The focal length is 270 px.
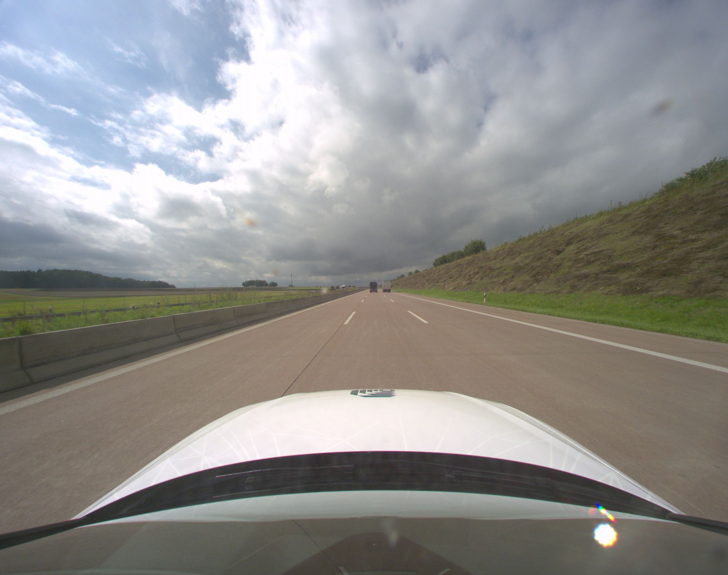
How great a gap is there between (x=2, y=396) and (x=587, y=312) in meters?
20.6

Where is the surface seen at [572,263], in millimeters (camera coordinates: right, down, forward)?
(18186, -2001, 24328)

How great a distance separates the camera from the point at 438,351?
21.1 ft

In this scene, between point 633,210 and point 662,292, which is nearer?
point 662,292

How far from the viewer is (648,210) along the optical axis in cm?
2345

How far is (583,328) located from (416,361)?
7480mm

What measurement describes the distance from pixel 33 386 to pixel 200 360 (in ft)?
7.78

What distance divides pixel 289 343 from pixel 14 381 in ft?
15.5

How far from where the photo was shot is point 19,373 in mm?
4495

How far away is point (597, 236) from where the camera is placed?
85.2ft

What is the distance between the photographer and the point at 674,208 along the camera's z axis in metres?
20.8

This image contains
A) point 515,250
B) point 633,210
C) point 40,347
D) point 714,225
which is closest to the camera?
point 40,347

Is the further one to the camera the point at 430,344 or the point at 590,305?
the point at 590,305

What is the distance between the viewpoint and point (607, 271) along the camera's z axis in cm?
1867

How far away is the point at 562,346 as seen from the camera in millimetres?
6724

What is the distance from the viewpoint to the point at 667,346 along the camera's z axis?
6.65 m

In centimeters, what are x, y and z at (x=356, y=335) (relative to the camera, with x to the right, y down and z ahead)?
(-40, 157, 865)

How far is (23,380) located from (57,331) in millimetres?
1013

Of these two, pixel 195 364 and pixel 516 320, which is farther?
pixel 516 320

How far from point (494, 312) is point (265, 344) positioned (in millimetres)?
12903

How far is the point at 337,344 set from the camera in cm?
738

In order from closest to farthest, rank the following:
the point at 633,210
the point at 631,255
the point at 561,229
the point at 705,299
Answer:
the point at 705,299, the point at 631,255, the point at 633,210, the point at 561,229

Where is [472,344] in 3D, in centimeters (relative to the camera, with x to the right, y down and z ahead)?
(271, 152, 713)
